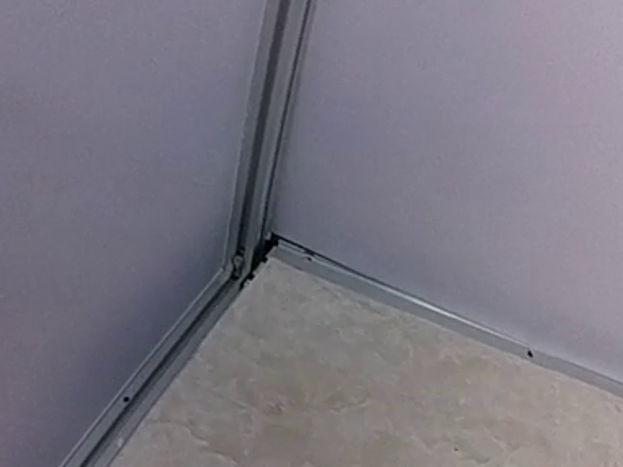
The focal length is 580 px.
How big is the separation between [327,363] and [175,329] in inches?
5.16

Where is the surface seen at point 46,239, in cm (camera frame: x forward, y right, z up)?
(27.7, -13.7, -0.2)

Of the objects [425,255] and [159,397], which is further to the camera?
[425,255]

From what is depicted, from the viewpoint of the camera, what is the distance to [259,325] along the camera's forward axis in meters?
0.46

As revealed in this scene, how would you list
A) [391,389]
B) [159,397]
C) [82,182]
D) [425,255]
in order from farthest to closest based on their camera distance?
1. [425,255]
2. [391,389]
3. [159,397]
4. [82,182]

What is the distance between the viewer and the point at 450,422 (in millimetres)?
414

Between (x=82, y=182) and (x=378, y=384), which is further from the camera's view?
(x=378, y=384)

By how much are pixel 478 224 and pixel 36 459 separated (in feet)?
1.28

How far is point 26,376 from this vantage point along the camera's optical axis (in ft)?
0.95

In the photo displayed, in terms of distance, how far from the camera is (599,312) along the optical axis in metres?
0.48

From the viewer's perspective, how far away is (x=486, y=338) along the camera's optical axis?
1.694ft

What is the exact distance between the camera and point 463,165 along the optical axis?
1.530 ft

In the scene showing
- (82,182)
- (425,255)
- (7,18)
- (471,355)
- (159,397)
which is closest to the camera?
(7,18)

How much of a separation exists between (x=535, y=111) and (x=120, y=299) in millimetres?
335

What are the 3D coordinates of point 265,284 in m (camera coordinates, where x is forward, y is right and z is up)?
(0.499, -0.040, -0.044)

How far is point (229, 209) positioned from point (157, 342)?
13.8 cm

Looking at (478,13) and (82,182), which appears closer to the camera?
(82,182)

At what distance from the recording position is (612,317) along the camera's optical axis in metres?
0.48

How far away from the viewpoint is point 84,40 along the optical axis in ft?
0.82

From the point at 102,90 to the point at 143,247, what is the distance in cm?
13.4

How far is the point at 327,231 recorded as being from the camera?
1.812 feet

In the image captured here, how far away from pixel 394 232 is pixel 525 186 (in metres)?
0.13

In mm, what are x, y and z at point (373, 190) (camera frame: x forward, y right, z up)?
(511, 55, 39)
